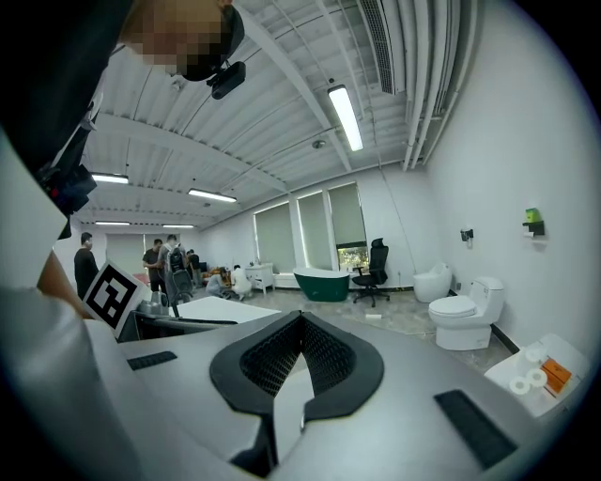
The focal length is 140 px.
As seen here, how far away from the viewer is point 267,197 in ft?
12.61

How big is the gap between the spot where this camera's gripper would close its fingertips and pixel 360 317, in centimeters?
222.2

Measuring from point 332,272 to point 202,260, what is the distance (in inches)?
238.11

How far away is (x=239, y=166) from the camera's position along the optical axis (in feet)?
7.39

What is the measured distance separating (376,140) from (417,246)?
209.2 cm

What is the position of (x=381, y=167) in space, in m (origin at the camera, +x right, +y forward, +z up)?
(1.715, 2.637, 1.596)

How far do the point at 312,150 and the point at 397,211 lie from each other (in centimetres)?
201.8

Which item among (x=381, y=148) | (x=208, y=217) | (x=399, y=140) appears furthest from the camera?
(x=208, y=217)

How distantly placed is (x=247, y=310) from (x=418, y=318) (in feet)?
6.99

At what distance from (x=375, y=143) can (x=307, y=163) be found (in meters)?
1.35

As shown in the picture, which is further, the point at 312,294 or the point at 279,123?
the point at 312,294

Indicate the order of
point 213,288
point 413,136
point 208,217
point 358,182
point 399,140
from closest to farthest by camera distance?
1. point 413,136
2. point 399,140
3. point 358,182
4. point 213,288
5. point 208,217

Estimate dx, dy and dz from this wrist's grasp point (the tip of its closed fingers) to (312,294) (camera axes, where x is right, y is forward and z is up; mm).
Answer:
(216, 2681, -1014)

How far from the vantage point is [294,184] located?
339.9cm

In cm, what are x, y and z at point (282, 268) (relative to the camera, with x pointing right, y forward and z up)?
(-55.6, 396.4, -74.4)

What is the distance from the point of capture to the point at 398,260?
249.0 cm

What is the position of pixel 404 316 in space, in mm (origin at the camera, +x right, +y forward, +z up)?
(1406, 1585, -1021)

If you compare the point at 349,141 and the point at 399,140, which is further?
the point at 399,140

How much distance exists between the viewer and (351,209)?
3068 millimetres

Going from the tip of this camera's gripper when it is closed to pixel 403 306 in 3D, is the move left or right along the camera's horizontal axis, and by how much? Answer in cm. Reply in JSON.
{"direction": "right", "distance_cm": 158.0}

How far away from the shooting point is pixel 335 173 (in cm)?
289.7

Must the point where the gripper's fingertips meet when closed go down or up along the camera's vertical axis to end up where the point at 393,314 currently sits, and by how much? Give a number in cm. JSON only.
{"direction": "down", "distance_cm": 98.4}

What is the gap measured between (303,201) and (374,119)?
2.44 meters

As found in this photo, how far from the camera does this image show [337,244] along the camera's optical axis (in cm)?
326.0

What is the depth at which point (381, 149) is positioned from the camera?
228.3cm

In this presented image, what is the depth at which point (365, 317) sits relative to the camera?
183.4cm

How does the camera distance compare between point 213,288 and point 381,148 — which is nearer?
point 381,148
